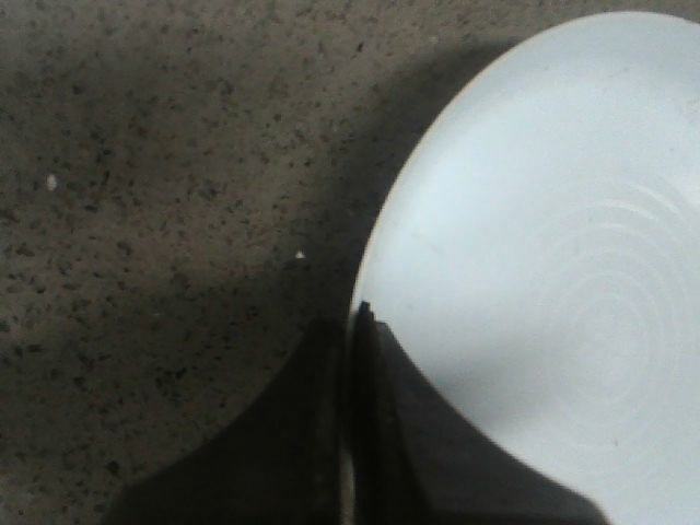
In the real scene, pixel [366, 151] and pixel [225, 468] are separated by 11.7 centimeters, point to point.
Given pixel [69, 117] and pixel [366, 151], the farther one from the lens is pixel [366, 151].
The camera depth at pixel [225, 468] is 6.2 centimeters.
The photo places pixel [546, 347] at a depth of 16.5 centimeters.
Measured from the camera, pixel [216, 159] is 14.7 centimeters away.
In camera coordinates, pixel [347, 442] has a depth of 10.1 centimeters.
